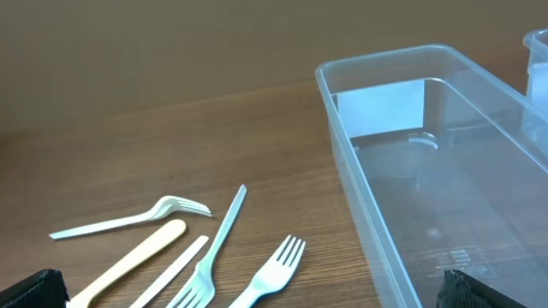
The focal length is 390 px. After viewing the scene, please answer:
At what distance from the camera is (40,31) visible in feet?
1.780

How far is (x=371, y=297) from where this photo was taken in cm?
27.9

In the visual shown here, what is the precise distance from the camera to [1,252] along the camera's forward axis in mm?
379

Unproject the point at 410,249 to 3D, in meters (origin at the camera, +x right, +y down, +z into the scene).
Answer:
(0.106, 0.074, 0.309)

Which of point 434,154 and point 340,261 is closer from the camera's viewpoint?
point 340,261

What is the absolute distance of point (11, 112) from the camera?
0.607 m

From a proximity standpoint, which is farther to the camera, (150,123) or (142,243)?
(150,123)

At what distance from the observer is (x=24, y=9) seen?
52.4 cm

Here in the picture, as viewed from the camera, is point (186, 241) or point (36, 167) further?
point (36, 167)

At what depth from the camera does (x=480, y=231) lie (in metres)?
0.314

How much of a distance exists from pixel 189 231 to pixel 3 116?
18.06 inches

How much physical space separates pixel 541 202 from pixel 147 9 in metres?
0.509

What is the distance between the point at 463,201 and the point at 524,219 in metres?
0.046

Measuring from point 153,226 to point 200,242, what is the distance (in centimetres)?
6.0

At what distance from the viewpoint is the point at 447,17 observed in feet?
1.879

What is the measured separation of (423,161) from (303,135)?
14.2 cm

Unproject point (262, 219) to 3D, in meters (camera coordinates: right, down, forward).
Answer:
(-0.011, 0.061, 0.363)

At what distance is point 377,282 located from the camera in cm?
27.2

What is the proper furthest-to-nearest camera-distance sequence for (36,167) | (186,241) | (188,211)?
(36,167), (188,211), (186,241)

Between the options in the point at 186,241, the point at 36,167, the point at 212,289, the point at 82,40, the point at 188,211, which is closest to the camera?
the point at 212,289

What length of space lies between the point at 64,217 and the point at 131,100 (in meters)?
0.252

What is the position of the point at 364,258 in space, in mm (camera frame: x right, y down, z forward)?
(70, 81, 309)

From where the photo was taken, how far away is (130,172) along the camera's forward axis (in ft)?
1.540
